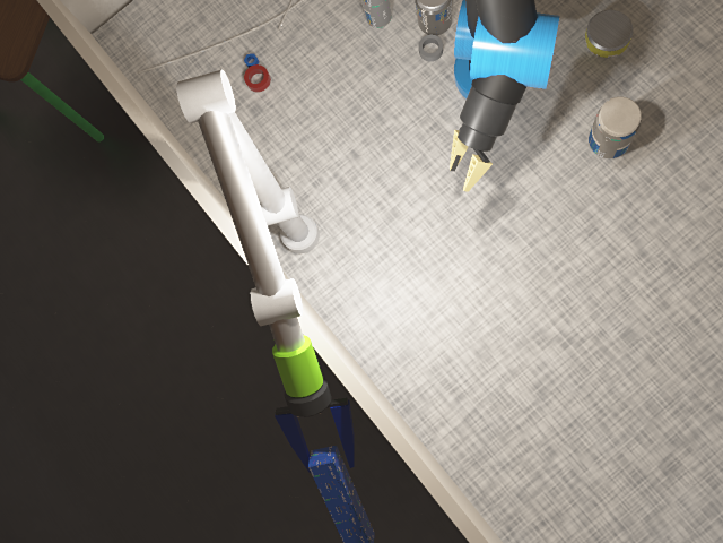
Input: Depth of the jar @ (615,127) from the viewer in feet? Round it. Reply in plain English.
Output: 4 ft from the camera.
Input: Give me the depth of the can @ (608,33). Measure in feet. Round it. Reply in plain English.
Output: Close to 5 ft.
Input: Quick check: how far is the box @ (340,496) from the spot at (320,45) in feet? Round it. Reply in plain English.
Output: My estimate is 3 ft.
Input: Tell me the distance between the camera and the box @ (340,496). Measure in feet. Round it. Reply in plain English.
Output: Around 4 ft.
Input: The spot at (649,23) nearer to the lens than the spot at (89,282)?
Output: yes
Input: Report the point-to-point distance between the can @ (608,33) and the spot at (589,507). Measure in feet. Round it. Reply in plain English.
Output: approx 3 ft
Input: Give me the range from the camera to the spot at (320,45). Measure in feet. Round it. Reply in plain English.
Output: Estimated at 5 ft.
Input: What depth does the camera see the spot at (534,266) at in feet? Round it. Reply in plain English.
Output: Roughly 5 ft.
